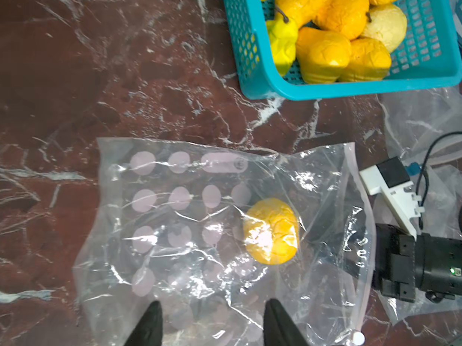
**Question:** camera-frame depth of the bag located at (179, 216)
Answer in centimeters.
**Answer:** 28.9 cm

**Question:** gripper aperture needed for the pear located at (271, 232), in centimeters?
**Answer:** 6.1 cm

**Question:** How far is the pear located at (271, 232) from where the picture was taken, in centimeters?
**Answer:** 27.2 cm

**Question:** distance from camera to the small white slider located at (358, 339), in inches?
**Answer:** 11.8 in

